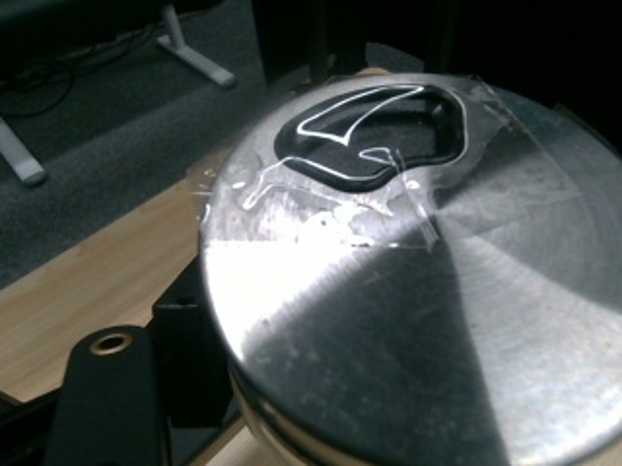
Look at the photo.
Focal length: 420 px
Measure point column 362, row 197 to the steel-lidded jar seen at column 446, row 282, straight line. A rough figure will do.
2 centimeters

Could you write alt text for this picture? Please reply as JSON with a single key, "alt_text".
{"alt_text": "Close-up of a round, shiny metal top with a dark recess partly covered by clear film, beside black gripper parts and a light wooden surface."}

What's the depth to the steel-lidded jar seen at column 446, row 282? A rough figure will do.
7 centimeters

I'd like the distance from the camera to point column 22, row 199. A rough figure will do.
127 centimeters

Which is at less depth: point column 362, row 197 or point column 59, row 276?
Point column 362, row 197

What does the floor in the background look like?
It is a dark grey floor that looks like carpet.

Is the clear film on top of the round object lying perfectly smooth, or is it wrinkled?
It is wrinkled, with creases that catch the light.

